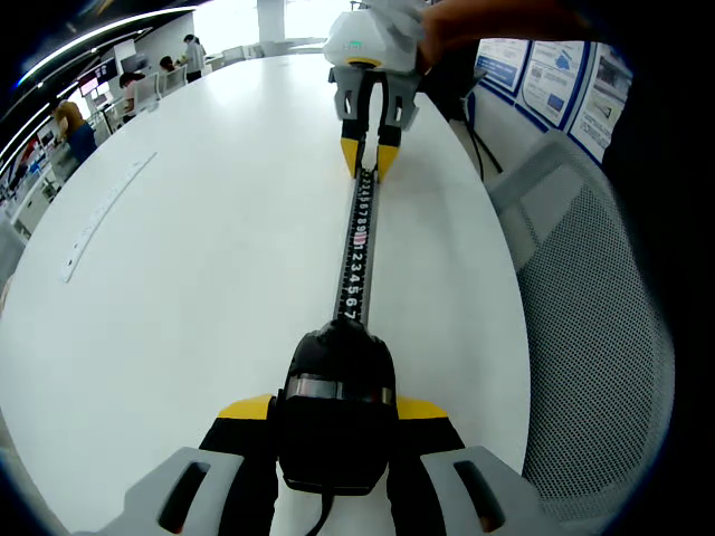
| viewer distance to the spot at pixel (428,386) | 6.1 in |
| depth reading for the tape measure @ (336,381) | 3.0 in |
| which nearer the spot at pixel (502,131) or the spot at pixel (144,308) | The spot at pixel (144,308) |
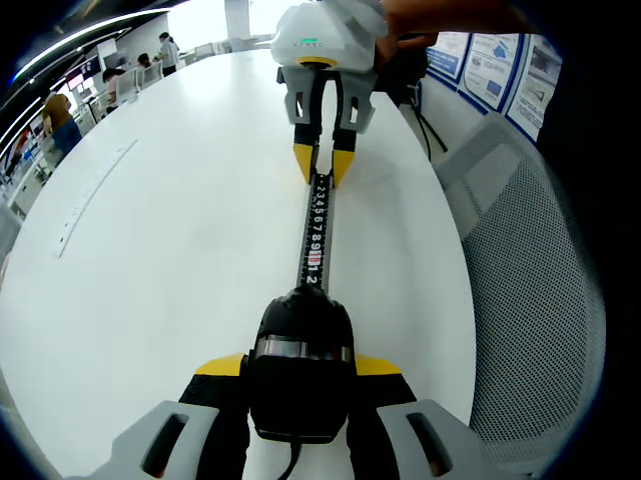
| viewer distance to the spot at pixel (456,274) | 7.5 in |
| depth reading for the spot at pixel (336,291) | 6.9 in |
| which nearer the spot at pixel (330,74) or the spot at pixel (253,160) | The spot at pixel (330,74) |
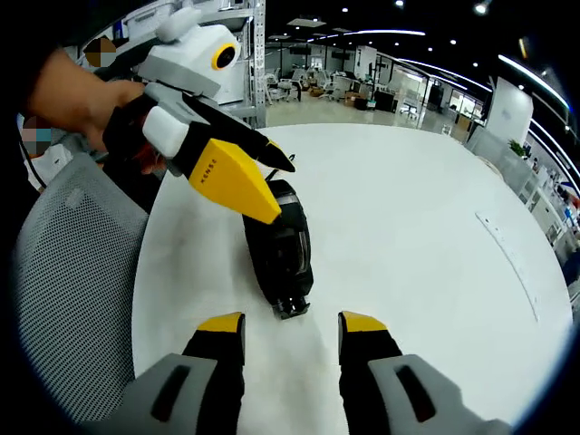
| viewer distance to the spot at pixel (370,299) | 6.5 in |
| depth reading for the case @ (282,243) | 5.1 in |
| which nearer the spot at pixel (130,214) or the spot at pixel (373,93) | The spot at pixel (130,214) |
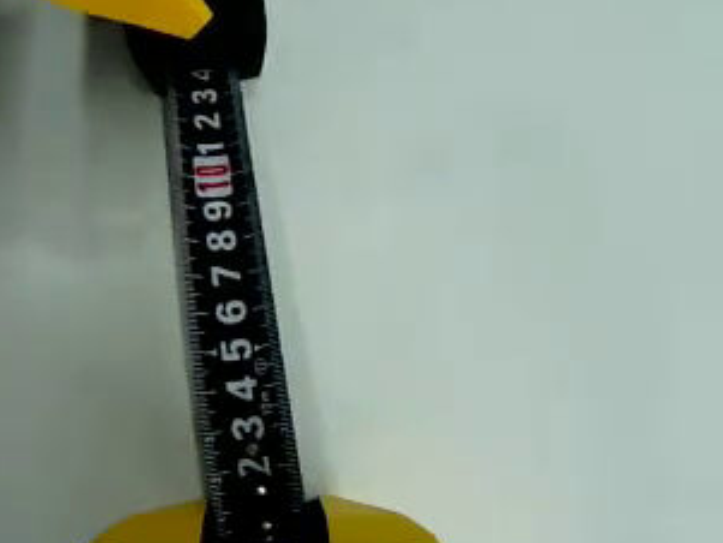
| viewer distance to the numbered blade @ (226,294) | 4.8 in |
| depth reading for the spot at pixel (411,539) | 3.4 in |
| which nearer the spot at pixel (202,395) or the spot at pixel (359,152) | The spot at pixel (202,395) |
